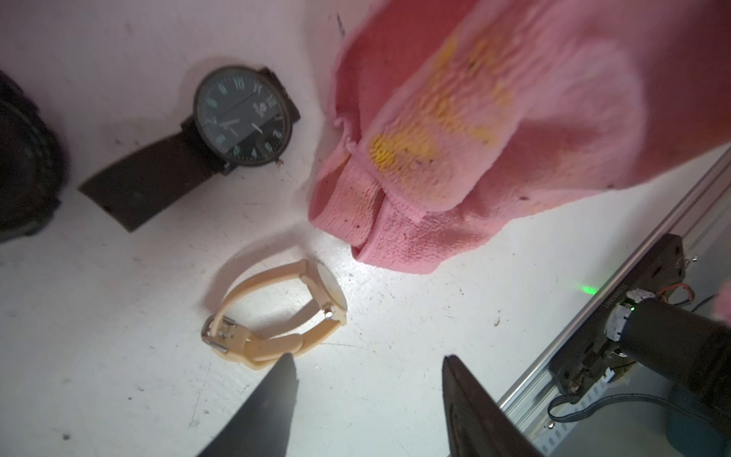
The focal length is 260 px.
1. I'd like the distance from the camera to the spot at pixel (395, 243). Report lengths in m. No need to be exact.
The spot at pixel (395, 243) sits about 0.15 metres away.
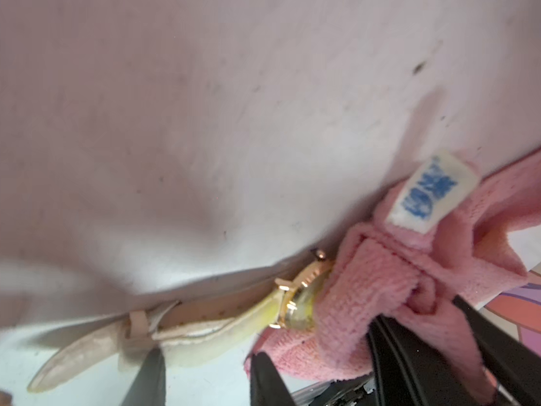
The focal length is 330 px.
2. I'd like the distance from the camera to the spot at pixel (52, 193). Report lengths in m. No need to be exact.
The spot at pixel (52, 193) sits about 0.05 metres away.
